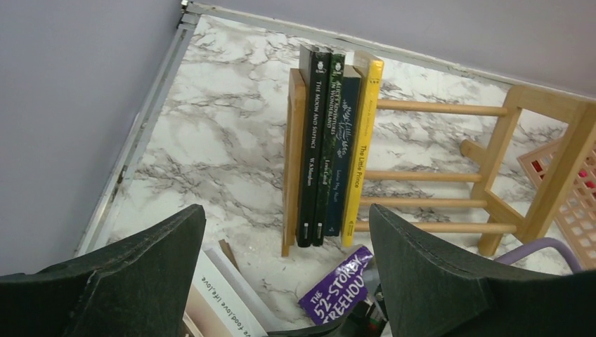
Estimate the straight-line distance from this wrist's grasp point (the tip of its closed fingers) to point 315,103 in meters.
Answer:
0.165

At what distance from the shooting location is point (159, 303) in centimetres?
10.0

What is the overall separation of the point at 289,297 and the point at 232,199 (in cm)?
18.0

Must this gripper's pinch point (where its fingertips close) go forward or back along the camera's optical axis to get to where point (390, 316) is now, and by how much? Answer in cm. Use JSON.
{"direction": "back", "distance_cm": 3.2}

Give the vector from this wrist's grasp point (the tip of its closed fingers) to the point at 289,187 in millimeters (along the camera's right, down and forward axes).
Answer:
(-5, -1, 200)

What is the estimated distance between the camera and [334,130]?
30.4cm

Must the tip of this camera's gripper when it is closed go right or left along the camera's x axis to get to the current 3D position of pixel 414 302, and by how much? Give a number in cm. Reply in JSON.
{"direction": "right", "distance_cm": 4.2}

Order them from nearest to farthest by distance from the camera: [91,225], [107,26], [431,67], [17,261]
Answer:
[17,261] < [107,26] < [91,225] < [431,67]

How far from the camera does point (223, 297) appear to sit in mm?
314

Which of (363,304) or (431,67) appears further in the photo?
(431,67)

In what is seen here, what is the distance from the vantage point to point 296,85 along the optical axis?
1.003 ft

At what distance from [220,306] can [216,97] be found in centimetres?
38.3

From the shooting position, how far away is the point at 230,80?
0.581m

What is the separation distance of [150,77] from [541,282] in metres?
0.662

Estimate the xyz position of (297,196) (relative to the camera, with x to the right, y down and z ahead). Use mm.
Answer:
(-4, 28, 350)

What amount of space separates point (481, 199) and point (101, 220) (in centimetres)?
63.3

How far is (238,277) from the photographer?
348mm

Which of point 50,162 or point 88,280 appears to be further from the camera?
point 50,162

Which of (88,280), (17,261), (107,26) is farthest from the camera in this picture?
(107,26)

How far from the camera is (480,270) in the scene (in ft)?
0.226

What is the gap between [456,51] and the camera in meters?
0.644

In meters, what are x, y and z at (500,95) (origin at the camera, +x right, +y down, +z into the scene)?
(0.430, -0.165, 0.648)

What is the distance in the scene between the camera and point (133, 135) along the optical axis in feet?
1.804

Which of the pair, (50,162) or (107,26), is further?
(107,26)

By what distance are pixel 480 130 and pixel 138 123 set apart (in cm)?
66.1

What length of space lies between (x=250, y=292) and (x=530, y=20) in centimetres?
66.3

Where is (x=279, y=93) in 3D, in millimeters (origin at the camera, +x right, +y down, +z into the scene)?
(-41, -150, 584)
